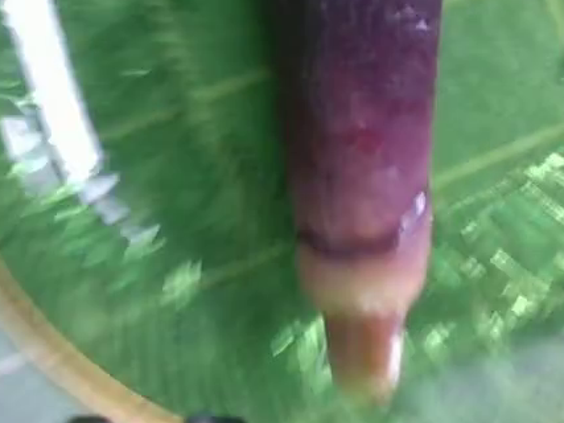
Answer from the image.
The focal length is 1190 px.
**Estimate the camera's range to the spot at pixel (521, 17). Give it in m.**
0.303

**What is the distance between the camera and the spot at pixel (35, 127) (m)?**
0.256

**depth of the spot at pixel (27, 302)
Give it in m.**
0.259

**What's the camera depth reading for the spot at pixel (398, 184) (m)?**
0.258

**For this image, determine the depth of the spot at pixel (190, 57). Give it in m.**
0.270

